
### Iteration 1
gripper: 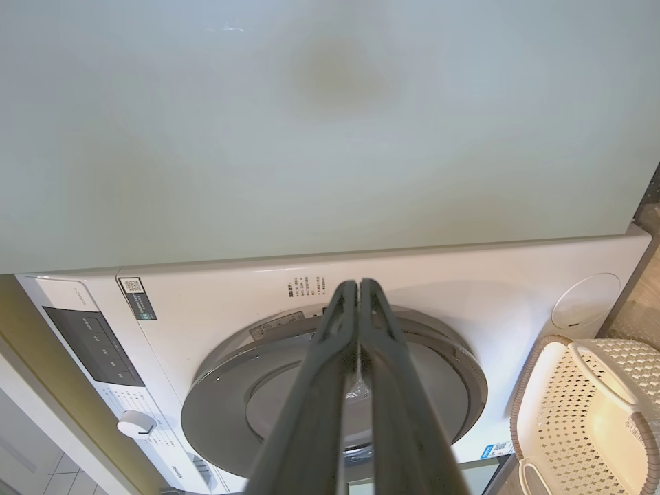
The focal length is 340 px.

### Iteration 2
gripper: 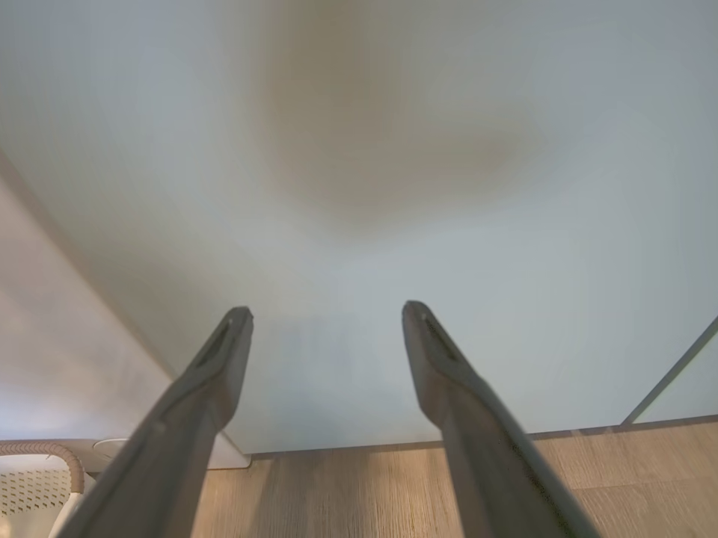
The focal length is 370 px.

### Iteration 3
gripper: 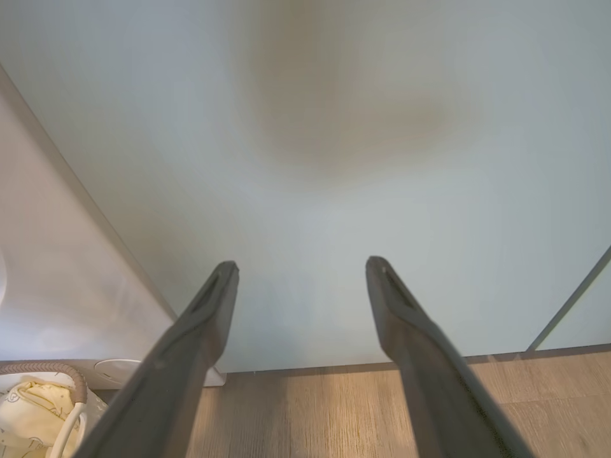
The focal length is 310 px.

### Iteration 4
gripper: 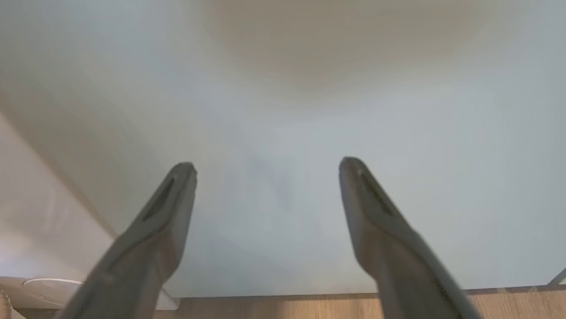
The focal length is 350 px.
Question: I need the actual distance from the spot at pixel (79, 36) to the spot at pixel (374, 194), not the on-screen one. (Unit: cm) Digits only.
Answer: 14.2

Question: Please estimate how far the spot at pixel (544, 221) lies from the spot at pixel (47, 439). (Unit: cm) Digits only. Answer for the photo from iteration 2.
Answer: 50.3

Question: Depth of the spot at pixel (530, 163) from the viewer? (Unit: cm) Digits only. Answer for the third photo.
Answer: 20.6

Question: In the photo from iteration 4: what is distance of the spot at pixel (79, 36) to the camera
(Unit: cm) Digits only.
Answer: 14.7

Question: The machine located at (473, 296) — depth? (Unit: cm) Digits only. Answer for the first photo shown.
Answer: 44.0

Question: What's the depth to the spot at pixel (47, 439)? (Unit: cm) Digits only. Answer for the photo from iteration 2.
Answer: 35.4

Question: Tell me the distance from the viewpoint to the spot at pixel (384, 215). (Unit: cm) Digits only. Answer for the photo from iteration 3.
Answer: 23.3

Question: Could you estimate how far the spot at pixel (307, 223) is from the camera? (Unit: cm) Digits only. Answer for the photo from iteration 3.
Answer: 23.4

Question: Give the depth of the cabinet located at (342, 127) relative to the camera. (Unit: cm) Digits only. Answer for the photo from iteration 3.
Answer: 18.2

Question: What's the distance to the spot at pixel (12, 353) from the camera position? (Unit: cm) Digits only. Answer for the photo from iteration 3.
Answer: 37.4

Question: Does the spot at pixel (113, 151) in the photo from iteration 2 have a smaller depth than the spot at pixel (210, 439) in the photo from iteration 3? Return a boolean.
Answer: true

